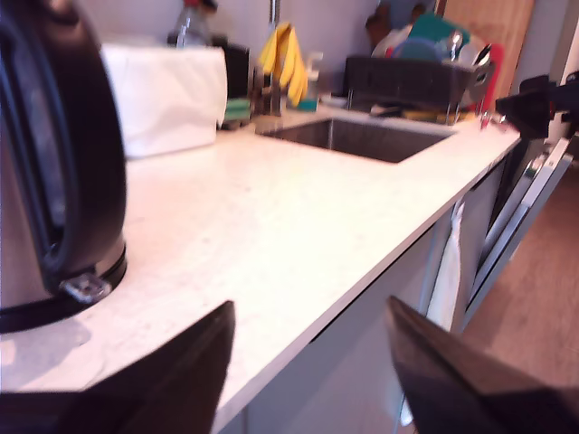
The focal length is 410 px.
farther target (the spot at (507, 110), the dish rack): dish rack
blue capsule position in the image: Not visible
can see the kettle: Yes
